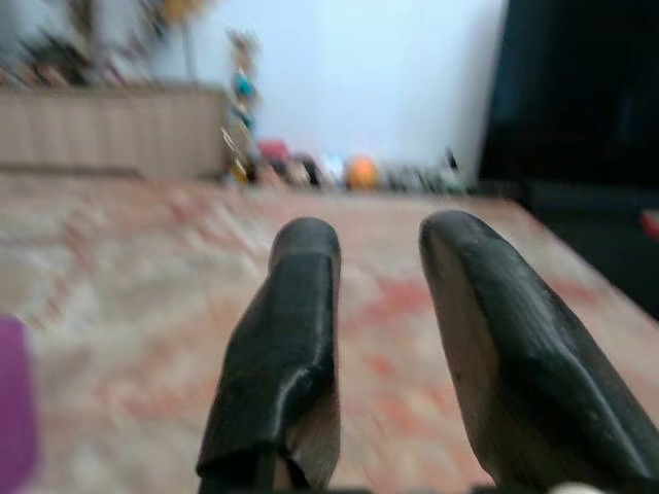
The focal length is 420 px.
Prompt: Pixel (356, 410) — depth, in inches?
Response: 10.8 in

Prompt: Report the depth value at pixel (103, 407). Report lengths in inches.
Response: 10.6 in

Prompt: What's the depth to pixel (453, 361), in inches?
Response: 3.4 in

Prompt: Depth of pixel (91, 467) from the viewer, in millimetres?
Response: 226 mm

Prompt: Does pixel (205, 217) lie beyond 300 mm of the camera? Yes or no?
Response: Yes

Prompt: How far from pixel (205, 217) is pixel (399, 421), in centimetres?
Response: 47.3 cm

